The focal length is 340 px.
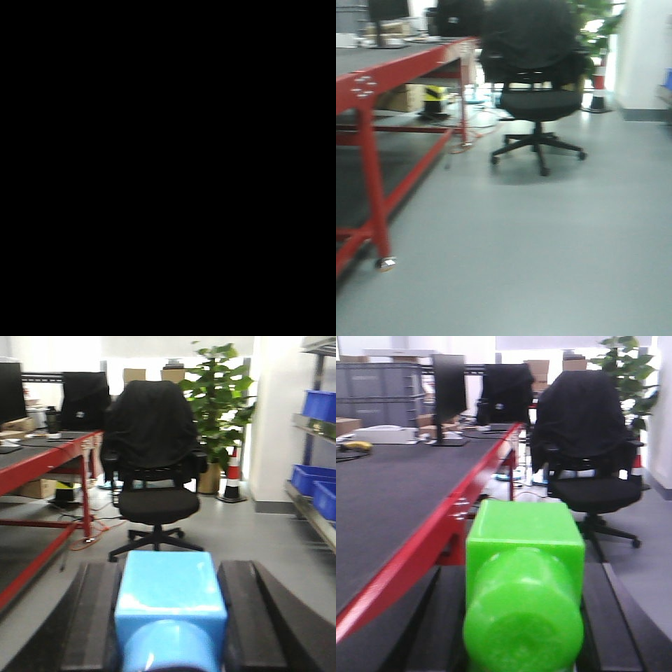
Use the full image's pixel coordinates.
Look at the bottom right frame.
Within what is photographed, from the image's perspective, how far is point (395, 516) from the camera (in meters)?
0.931

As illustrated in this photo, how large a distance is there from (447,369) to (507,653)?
178.8cm

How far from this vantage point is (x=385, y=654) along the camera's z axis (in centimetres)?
7.1

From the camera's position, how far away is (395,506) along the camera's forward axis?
1000 mm

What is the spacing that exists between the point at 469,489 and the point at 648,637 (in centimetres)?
112.4

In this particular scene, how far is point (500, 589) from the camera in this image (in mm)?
77

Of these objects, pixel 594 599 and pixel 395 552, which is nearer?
pixel 594 599

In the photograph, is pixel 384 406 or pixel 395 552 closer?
pixel 395 552

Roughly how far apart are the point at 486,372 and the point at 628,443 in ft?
3.630

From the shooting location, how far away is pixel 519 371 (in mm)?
2388

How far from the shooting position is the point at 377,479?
126.8cm

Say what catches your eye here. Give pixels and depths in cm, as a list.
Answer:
- green block (525, 608): 7.5 cm
- office chair (589, 441): 220.3 cm

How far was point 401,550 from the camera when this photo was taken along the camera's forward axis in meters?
0.706

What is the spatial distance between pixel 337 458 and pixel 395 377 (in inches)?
32.09

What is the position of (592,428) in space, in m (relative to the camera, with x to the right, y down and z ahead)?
(0.570, -0.486, 2.198)

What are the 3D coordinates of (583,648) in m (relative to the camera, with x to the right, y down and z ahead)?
(0.019, 0.034, 0.084)

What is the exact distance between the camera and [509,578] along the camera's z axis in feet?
0.257
